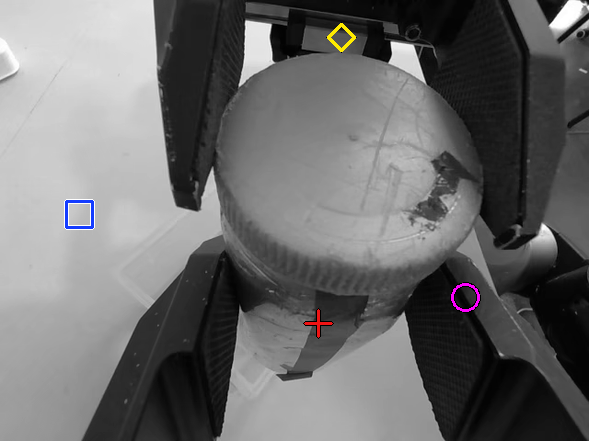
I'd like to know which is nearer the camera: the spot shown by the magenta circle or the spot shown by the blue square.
the spot shown by the magenta circle
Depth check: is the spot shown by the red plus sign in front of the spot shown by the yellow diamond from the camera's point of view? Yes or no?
yes
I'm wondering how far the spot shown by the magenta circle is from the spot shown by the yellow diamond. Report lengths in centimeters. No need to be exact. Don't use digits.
eight centimetres
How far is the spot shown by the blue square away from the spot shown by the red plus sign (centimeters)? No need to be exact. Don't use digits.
twenty-four centimetres
